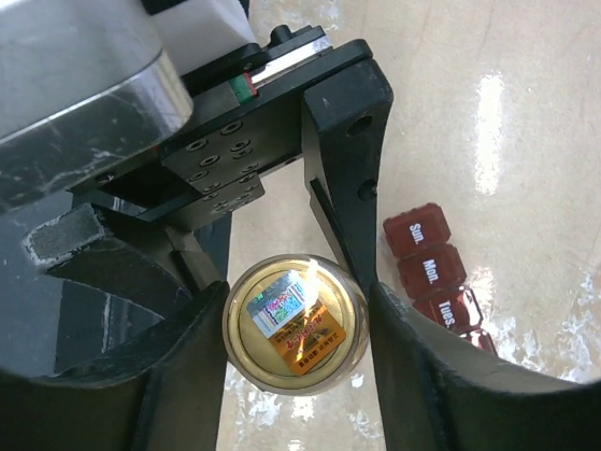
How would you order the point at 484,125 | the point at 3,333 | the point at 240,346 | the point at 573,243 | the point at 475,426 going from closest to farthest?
the point at 475,426, the point at 240,346, the point at 573,243, the point at 484,125, the point at 3,333

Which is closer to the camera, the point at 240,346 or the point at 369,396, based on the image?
the point at 240,346

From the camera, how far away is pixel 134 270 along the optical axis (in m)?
0.120

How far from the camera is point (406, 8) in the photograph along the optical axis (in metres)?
0.320

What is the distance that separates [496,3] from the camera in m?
0.303

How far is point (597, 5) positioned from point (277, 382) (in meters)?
0.328

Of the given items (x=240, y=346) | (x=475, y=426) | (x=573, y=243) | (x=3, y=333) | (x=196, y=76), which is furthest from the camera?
(x=3, y=333)

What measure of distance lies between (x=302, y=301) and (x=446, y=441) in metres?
0.059

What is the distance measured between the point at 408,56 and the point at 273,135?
9.09 inches

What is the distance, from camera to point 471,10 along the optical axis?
0.308 metres

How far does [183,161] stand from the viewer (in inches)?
4.42

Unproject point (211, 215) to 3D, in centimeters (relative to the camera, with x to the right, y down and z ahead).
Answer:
(-3.7, -0.4, 17.9)

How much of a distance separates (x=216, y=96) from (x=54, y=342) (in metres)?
0.346

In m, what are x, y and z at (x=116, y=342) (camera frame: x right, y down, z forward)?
(-0.152, 0.097, 0.346)

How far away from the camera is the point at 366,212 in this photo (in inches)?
5.83

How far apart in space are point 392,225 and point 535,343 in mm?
121

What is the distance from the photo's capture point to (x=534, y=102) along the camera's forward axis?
28.9 centimetres

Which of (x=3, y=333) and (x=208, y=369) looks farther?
(x=3, y=333)

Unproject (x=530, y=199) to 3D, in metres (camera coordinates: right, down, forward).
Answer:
(0.155, -0.017, 0.282)

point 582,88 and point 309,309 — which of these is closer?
point 309,309

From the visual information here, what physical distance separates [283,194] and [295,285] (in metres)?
0.208

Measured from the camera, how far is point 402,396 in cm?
10.6

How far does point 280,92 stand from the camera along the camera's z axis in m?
0.104
